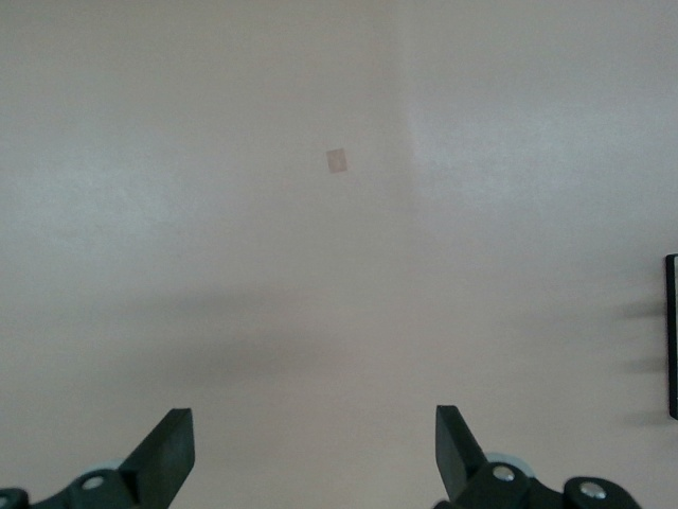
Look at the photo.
| pixel (623, 237) camera range (cm) | 53.7 |
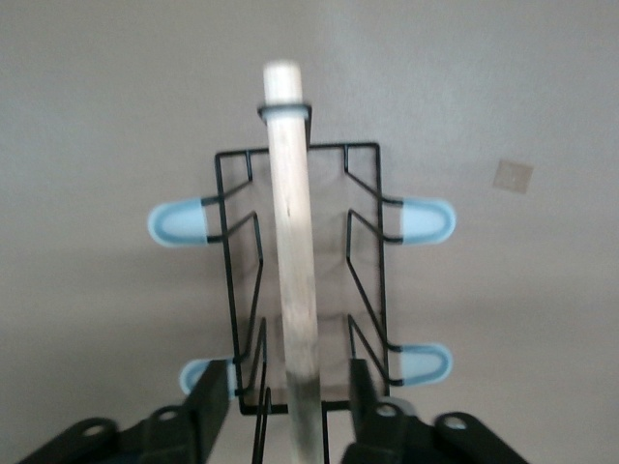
| pixel (464, 55) camera range (cm) | 29.0 |
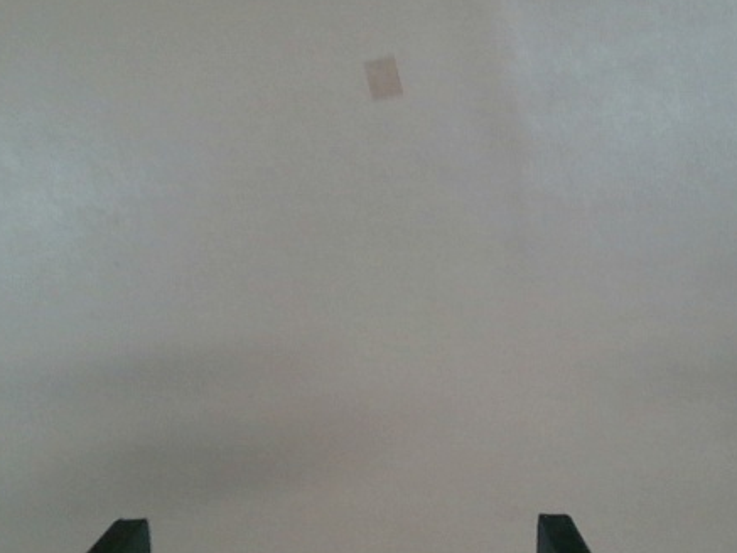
| pixel (203, 152) camera range (cm) | 50.6 |
